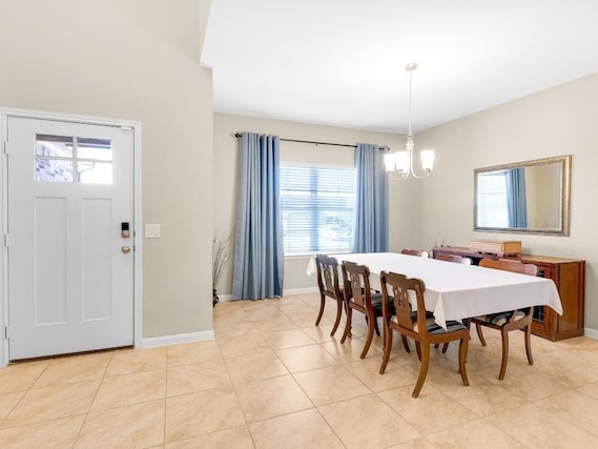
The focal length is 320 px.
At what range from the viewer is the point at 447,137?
16.2ft

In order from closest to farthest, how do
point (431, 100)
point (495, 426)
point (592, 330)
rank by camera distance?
1. point (495, 426)
2. point (592, 330)
3. point (431, 100)

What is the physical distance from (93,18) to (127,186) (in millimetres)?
1475

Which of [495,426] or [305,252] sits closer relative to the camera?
[495,426]

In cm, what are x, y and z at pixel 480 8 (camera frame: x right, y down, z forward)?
(126, -150, 223)

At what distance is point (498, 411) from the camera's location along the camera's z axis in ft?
6.65

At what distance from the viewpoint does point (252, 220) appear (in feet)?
14.8

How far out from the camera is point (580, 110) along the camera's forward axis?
3345 mm

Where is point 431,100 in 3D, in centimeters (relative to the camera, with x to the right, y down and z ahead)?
(164, -154, 397)

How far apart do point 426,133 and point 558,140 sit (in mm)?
2057

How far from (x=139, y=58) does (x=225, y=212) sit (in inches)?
86.3

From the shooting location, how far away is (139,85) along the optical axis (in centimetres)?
289

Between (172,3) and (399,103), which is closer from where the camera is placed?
(172,3)

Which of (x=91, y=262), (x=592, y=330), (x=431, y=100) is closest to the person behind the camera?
(x=91, y=262)

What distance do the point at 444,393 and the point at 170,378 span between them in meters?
1.99

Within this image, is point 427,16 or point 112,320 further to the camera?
point 112,320

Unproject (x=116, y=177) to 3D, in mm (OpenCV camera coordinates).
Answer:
(-1644, -425, 2832)

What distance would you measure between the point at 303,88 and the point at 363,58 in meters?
0.91

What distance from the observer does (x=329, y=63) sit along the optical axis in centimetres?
306

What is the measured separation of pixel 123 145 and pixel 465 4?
9.54 feet

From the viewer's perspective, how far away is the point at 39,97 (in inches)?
103

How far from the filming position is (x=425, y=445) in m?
1.72

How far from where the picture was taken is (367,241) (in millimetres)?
5249
